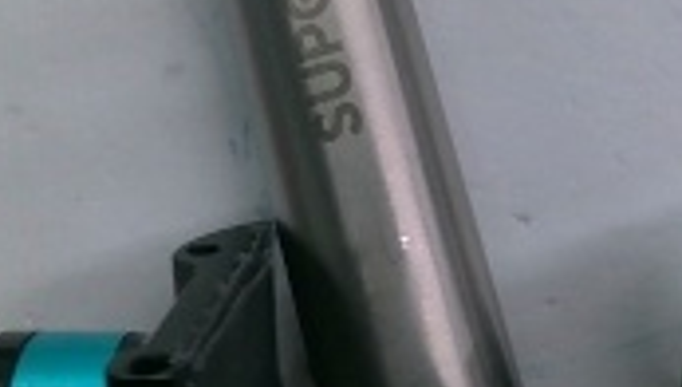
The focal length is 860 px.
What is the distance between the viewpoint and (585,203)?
0.357 feet

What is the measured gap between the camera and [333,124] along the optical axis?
0.098 m

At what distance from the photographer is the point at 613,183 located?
10.9 cm

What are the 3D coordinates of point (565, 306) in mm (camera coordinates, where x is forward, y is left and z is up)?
(106, -29, -14)

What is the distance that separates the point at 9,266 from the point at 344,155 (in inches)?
1.88

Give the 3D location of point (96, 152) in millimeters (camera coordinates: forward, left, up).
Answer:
(115, 32, 5)

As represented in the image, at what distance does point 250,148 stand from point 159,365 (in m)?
0.049

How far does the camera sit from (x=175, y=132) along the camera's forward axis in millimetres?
114

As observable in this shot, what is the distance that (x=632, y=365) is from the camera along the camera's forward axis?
0.342ft

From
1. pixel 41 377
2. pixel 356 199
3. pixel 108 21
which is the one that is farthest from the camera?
pixel 108 21

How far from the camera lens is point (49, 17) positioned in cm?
11.9

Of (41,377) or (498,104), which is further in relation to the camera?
(498,104)

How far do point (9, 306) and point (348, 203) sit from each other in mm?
48

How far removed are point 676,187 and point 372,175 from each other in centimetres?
4.2

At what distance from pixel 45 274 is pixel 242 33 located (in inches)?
1.58

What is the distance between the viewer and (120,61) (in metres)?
0.117

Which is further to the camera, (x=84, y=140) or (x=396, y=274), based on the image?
(x=84, y=140)

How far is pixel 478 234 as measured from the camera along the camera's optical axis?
101 mm

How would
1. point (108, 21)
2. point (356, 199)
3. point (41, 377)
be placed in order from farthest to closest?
point (108, 21) → point (356, 199) → point (41, 377)

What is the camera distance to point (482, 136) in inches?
4.38

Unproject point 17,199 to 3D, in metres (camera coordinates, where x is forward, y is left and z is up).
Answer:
(0.114, 0.042, -0.001)

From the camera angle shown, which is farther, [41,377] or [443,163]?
[443,163]
